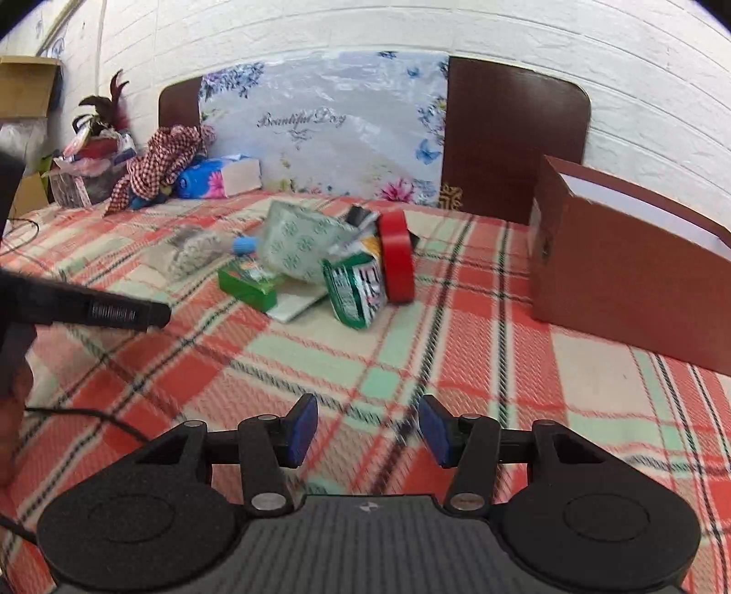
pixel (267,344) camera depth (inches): 8.3
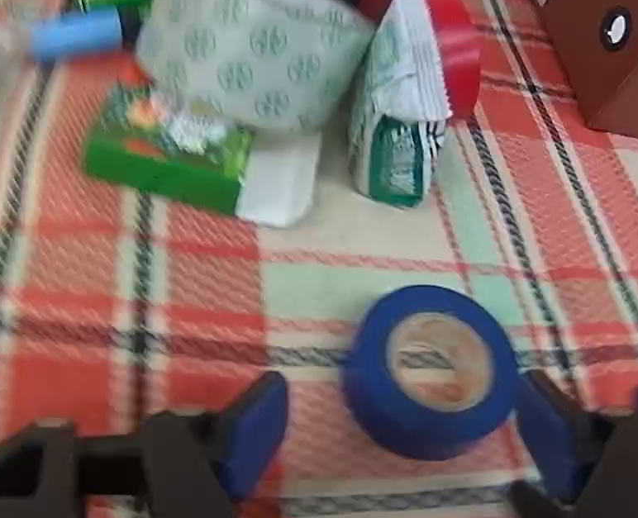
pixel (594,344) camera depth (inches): 9.0
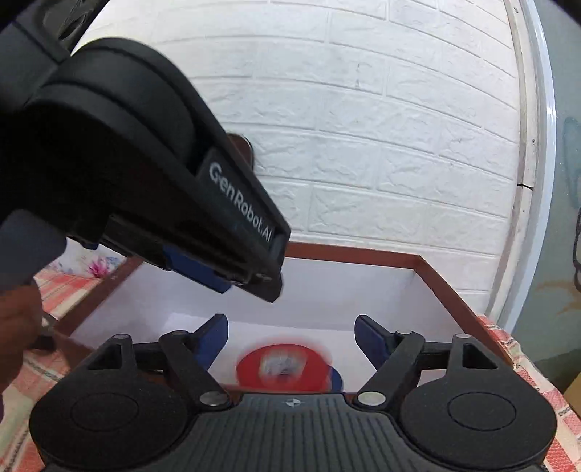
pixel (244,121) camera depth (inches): 13.7
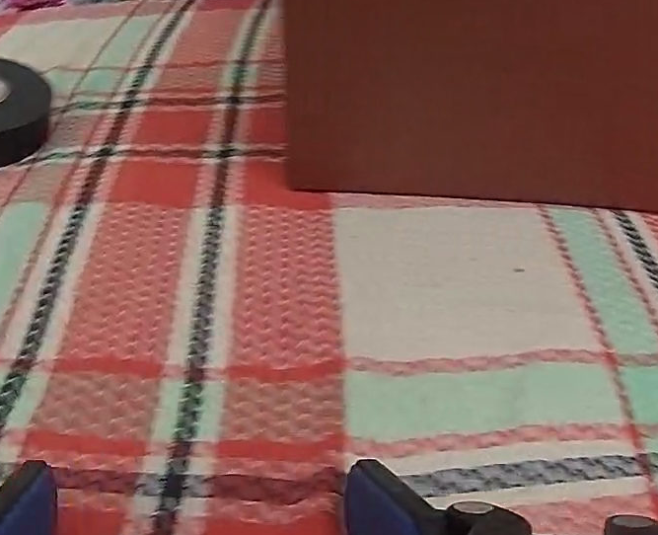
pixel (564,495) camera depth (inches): 6.3
